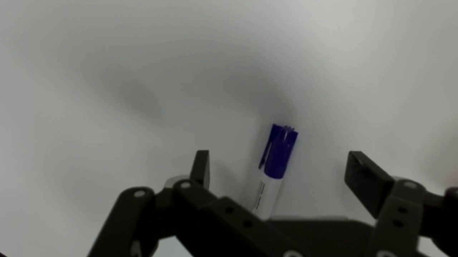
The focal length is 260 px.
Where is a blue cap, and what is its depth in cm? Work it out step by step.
Location: (283, 135)
Endpoints: (269, 176), (286, 126)
Span in the image = √((286 - 269)² + (176 - 126)²) = 53 px
Real span ≈ 3.9 cm
Depth = focal length · real span / span in the image = 260 · 3.9 / 53 = 19.1 cm
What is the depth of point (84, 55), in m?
0.19
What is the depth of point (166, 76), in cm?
18.8
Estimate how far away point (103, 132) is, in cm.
20.6
